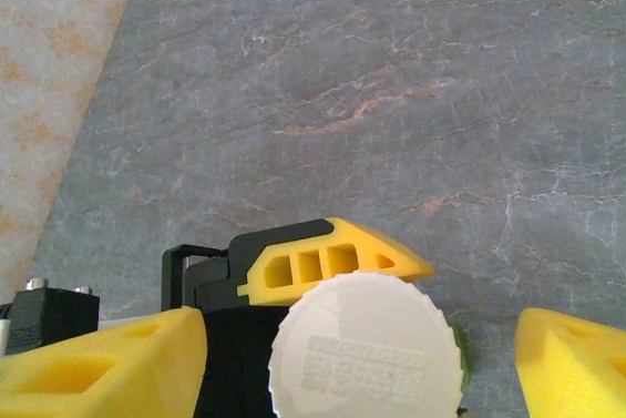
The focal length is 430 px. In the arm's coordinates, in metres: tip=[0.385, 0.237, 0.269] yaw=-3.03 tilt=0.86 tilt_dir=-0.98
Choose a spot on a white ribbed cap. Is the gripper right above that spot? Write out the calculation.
White ribbed cap: pixel (366, 358)
Spot straight below the gripper: (380, 326)
Offset right in the image ≈ -0.004 m
Offset up in the image ≈ -0.007 m
Image right, in the arm's axes = (cos(yaw), sin(yaw)) = (cos(-3.03), sin(-3.03)) = (-0.994, -0.111)
Image up, in the arm's axes = (-sin(yaw), cos(yaw)) = (0.111, -0.994)
Move = offset right · image right + offset up · image up = -0.004 · (-0.994, -0.111) + (-0.007) · (0.111, -0.994) = (0.003, 0.007) m
Target = tip + move = (0.385, 0.237) + (0.003, 0.007) = (0.388, 0.244) m
Length of the move = √(0.003² + 0.007²) = 0.008 m
Lined up (within 0.02 m)? 0.008 < 0.02, so yes
